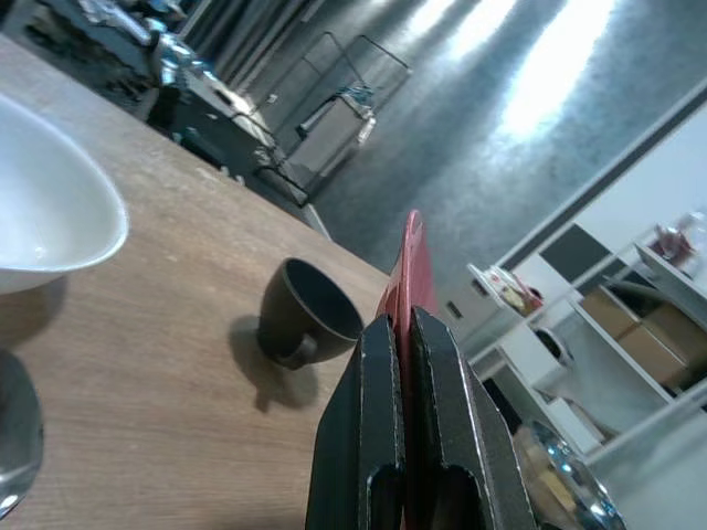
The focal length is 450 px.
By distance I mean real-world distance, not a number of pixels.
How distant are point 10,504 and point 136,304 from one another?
0.145m

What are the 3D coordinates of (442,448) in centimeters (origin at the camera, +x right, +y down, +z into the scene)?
(1.2, 2.6, 6.4)

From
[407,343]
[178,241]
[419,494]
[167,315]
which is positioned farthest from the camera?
[178,241]

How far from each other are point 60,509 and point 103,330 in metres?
0.102

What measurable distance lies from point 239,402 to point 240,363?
38mm

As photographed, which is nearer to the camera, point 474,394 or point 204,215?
point 474,394

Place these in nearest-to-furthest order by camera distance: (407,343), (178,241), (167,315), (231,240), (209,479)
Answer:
1. (407,343)
2. (209,479)
3. (167,315)
4. (178,241)
5. (231,240)

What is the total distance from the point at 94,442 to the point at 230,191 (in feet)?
1.341

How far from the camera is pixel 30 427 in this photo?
7.02 inches

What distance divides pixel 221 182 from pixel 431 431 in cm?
54.8

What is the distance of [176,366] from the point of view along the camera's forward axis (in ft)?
0.900

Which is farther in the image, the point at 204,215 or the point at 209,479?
the point at 204,215

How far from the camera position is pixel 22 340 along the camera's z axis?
0.687ft

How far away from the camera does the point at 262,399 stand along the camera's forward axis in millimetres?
314

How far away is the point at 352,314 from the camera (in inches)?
15.52

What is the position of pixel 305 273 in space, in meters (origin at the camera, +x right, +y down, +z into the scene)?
(-0.047, 0.008, 0.390)

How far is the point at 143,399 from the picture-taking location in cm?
23.6

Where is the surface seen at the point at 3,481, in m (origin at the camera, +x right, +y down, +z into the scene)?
(-0.125, 0.076, 0.157)

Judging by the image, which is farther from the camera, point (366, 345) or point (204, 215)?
point (204, 215)

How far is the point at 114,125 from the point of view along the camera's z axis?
45.5 cm

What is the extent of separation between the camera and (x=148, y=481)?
0.678ft

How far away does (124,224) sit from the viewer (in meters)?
0.254

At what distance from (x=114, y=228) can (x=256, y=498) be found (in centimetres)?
17.0
